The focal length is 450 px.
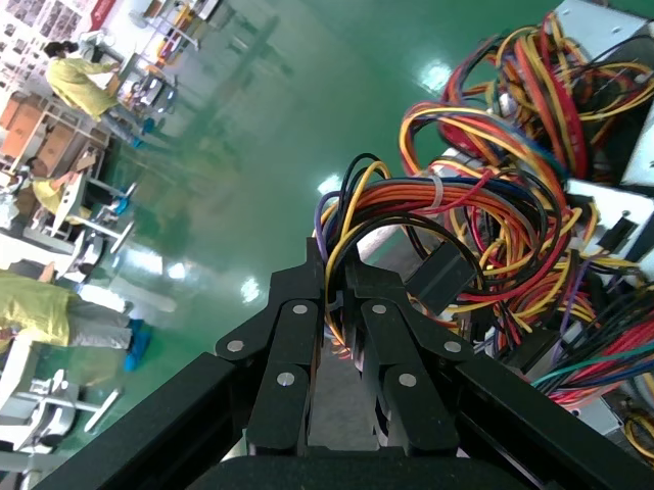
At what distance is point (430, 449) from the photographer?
0.077 meters

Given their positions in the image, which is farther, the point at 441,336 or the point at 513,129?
the point at 513,129

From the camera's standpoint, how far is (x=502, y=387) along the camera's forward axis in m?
0.096

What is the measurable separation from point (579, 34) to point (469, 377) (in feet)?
1.231

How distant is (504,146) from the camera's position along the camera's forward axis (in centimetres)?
30.2

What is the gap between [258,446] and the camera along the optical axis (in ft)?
0.254

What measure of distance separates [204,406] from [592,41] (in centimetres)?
40.3

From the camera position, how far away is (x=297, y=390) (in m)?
0.092

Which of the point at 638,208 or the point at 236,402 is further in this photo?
the point at 638,208

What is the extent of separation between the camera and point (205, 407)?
90 millimetres

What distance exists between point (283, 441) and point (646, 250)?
0.909 ft

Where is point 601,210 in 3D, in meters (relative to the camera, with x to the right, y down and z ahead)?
(0.172, -0.022, 0.287)

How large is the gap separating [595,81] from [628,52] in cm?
3.3

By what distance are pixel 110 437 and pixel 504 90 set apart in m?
0.368

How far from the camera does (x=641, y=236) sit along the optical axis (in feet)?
0.880

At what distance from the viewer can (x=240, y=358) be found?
102mm

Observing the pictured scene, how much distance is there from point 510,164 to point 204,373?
11.13 inches

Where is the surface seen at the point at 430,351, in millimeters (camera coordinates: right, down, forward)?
(25, 26, 109)

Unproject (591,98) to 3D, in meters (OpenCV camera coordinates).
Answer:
(0.199, -0.111, 0.344)

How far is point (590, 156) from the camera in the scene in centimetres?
33.1
